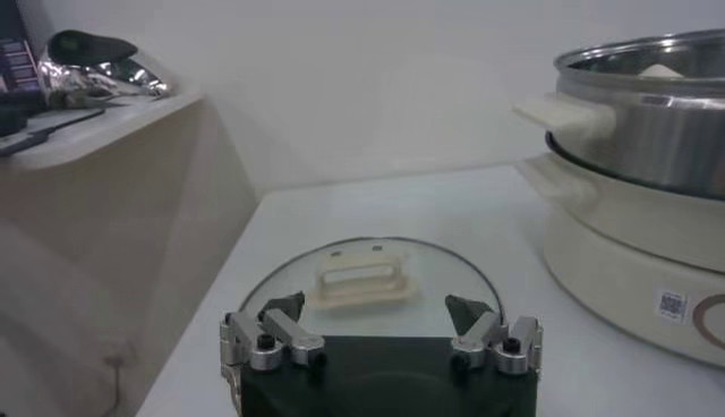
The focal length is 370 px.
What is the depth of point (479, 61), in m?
0.62
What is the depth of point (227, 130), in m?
0.68
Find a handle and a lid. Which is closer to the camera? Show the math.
Handle: at (578, 119), depth ≈ 27.4 cm
Lid: at (376, 282), depth ≈ 37.3 cm
Depths: 27.4 < 37.3
Closer to the camera: handle
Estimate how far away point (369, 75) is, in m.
0.63
